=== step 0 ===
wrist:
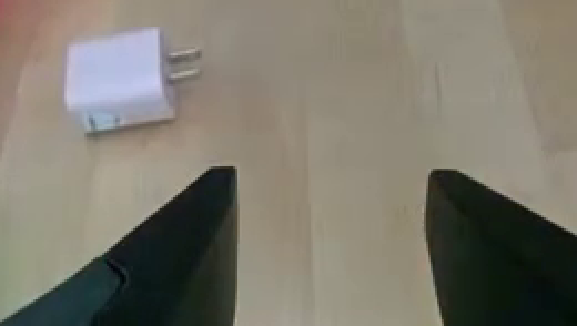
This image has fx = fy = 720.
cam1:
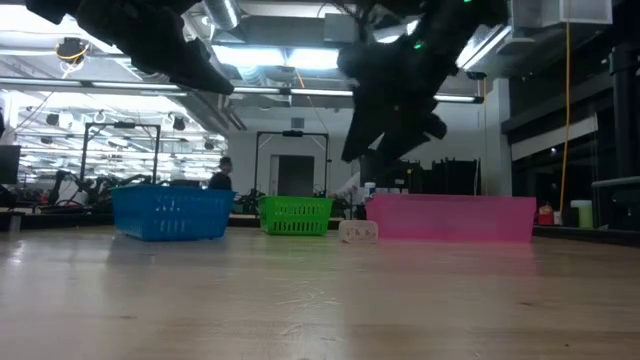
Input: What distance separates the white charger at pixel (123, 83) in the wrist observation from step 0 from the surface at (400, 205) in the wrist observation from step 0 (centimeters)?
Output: 12.6cm
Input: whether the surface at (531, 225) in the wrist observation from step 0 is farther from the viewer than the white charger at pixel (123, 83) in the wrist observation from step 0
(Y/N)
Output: N
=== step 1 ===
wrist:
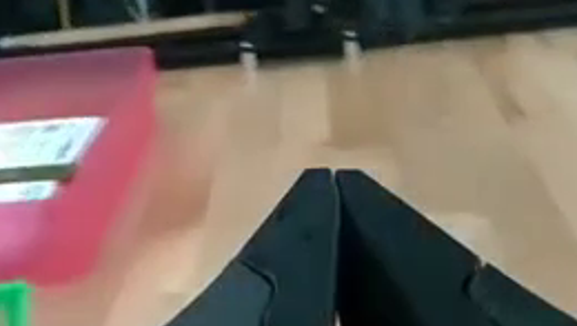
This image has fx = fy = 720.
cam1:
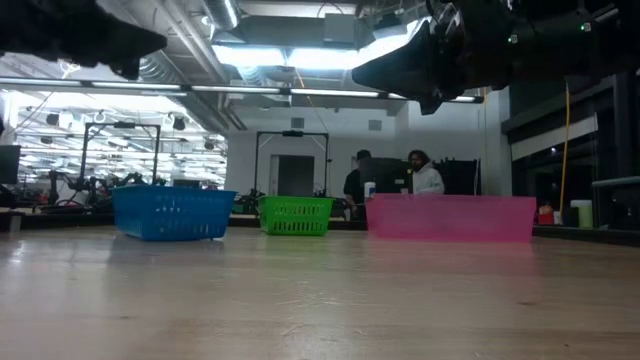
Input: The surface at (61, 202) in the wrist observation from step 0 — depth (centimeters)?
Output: 30.4cm
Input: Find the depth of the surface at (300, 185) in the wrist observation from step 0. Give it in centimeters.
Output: 29.7cm
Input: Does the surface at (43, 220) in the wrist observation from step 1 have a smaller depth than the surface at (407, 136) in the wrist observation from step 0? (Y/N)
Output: N
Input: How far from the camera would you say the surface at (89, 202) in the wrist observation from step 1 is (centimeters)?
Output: 47.7cm
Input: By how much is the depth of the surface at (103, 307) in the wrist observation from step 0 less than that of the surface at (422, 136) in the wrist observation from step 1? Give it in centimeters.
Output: 51.3cm
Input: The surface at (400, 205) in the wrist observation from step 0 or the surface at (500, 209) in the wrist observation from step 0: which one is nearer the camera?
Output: The surface at (500, 209) in the wrist observation from step 0
